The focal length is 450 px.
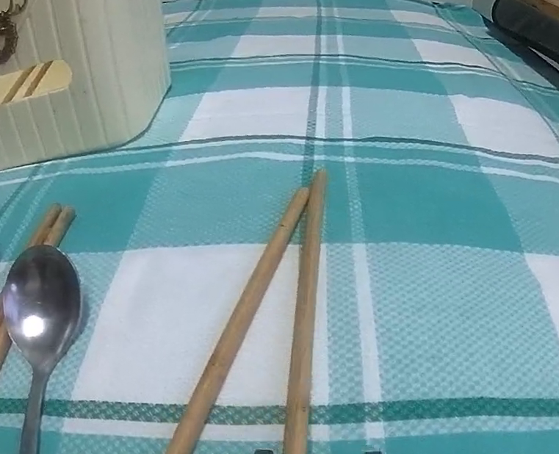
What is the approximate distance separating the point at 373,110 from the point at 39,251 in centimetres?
22.2

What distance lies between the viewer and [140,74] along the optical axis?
268 millimetres

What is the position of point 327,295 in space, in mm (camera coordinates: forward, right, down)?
(165, 18, 25)

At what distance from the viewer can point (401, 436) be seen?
120 mm

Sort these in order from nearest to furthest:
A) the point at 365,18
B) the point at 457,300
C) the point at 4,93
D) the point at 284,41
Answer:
the point at 457,300 < the point at 4,93 < the point at 284,41 < the point at 365,18

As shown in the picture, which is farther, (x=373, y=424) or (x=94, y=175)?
(x=94, y=175)

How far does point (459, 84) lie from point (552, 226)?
0.190 metres

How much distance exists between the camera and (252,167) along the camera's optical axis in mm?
238

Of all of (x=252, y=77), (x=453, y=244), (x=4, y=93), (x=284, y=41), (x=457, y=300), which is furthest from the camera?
(x=284, y=41)

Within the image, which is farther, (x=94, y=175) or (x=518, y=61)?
(x=518, y=61)

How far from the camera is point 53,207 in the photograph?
219mm

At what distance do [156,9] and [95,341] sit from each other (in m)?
0.244

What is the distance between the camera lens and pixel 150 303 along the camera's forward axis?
16.7cm

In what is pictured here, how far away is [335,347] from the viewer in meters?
0.147

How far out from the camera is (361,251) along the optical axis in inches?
7.25

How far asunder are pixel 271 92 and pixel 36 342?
23.7 cm

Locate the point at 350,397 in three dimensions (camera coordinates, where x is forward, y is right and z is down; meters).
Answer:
(0.132, 0.022, 0.052)

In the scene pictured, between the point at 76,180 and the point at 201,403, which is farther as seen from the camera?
the point at 76,180

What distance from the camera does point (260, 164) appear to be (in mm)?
240

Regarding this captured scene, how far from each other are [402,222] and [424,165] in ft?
0.183

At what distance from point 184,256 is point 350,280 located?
0.228 feet

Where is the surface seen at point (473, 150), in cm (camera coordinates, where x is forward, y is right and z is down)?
(25.4, 11.4, -5.1)

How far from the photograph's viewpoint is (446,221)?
0.199 m
